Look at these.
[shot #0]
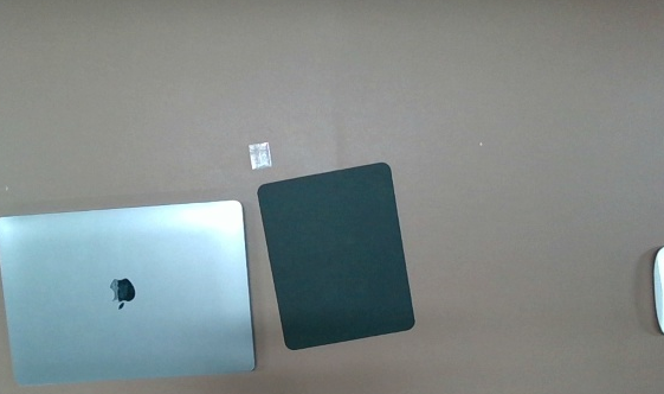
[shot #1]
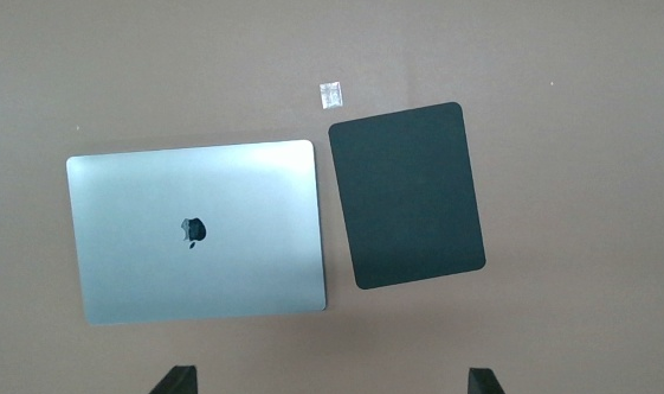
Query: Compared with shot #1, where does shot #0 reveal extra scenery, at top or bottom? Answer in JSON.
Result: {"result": "top"}
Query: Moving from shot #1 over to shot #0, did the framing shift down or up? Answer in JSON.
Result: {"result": "up"}
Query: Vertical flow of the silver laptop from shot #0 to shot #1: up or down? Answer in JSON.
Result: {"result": "up"}
